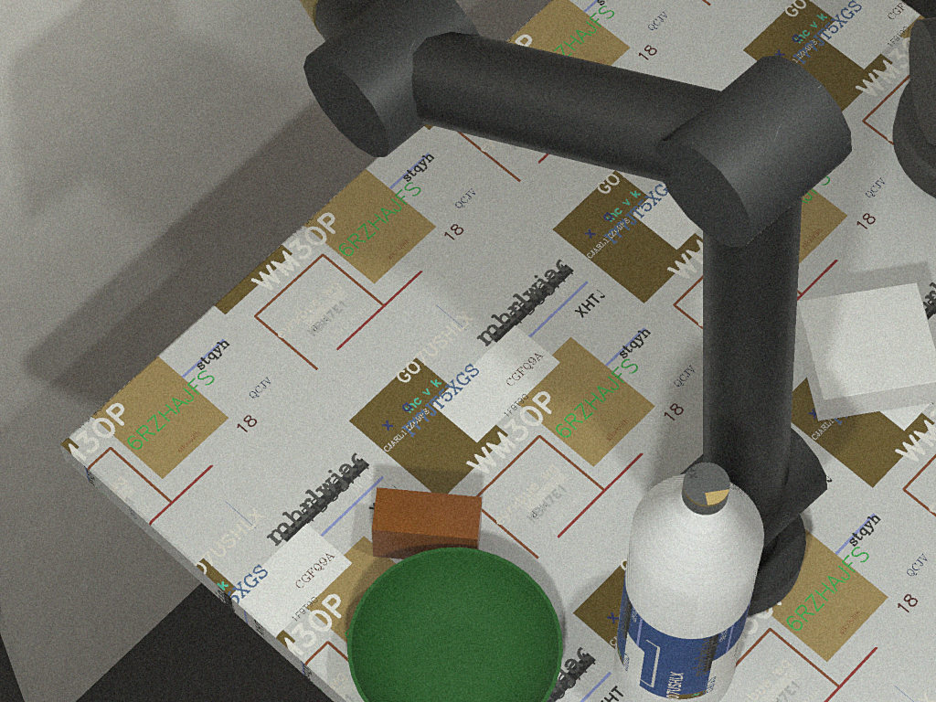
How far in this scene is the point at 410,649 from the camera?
86.29 inches

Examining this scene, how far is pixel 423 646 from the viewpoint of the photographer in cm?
219.3

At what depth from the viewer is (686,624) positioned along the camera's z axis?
201.3 centimetres

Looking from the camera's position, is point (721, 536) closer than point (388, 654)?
Yes

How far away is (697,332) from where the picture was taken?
2318 mm

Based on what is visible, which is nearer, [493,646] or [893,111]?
[493,646]

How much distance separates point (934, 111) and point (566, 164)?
11.67 inches

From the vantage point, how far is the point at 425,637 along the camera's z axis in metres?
2.20

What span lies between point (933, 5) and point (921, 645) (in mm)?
1520

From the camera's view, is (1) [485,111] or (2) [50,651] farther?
(2) [50,651]

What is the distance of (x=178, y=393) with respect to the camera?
7.517ft

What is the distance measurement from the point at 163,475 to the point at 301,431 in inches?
4.30

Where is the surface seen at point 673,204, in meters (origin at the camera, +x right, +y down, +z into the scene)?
(0.162, -0.116, 2.370)

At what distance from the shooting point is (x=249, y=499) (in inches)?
88.62

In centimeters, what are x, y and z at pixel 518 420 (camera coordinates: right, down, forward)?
(3.9, 5.3, 228.2)

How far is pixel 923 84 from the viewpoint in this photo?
231.0 centimetres

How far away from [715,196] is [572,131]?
0.10 meters
